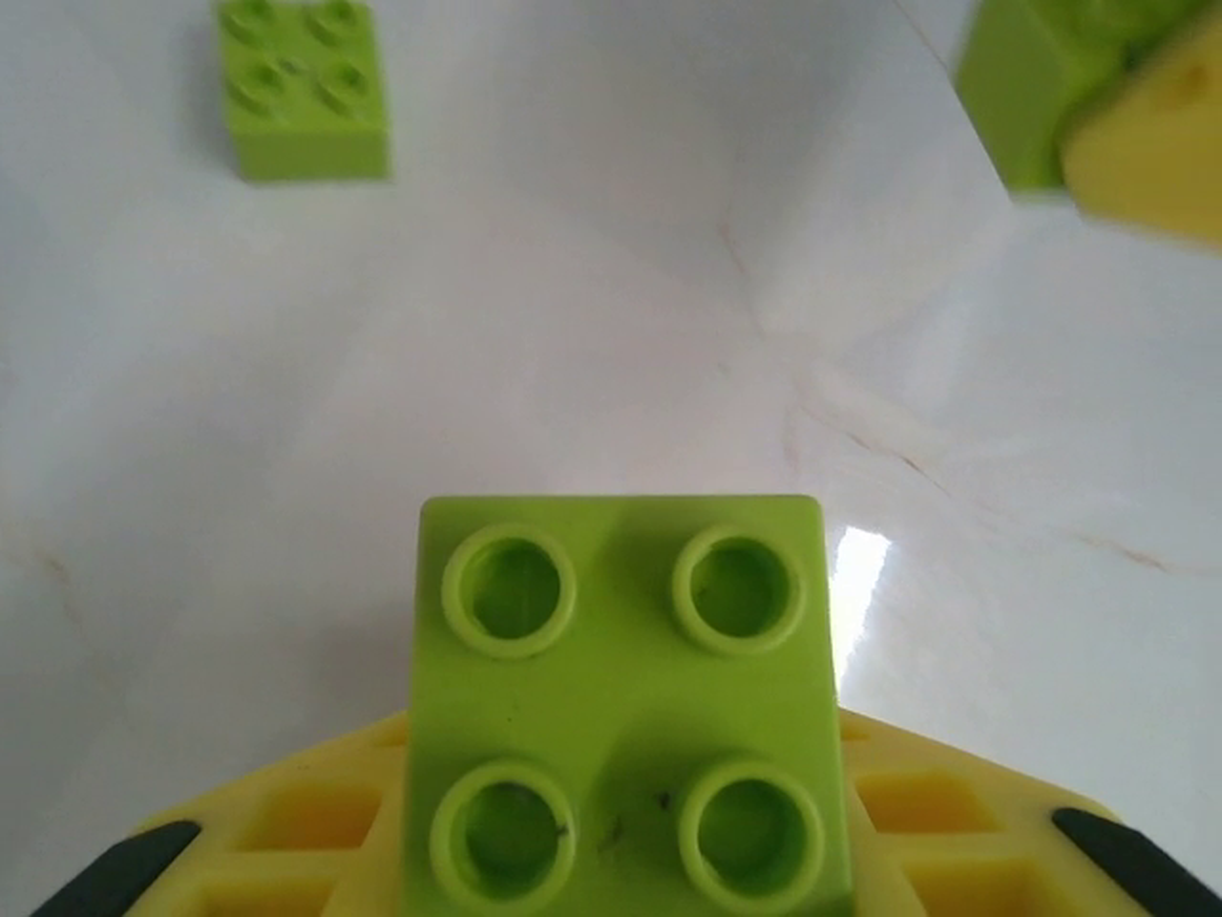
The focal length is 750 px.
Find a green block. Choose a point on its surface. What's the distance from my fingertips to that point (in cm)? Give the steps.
Where the fingertips would meet: pixel (624, 736), depth ≈ 9.4 cm
Green block: pixel (625, 746), depth ≈ 5.2 cm
Ahead = object depth - fingertip depth = 5.2 - 9.4 = -4.2 cm
Right of the fingertips ≈ -0.1 cm
Down from the fingertips ≈ -1.5 cm
Distance = sqrt(ahead^2 + right^2 + down^2) = sqrt((-4.2)^2 + (-0.1)^2 + (-1.5)^2) = 4.5 cm
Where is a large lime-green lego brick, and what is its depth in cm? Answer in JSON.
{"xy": [1041, 58], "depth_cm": 9.7}
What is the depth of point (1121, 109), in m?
0.09
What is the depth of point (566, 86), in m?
0.19
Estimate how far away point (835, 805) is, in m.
0.05
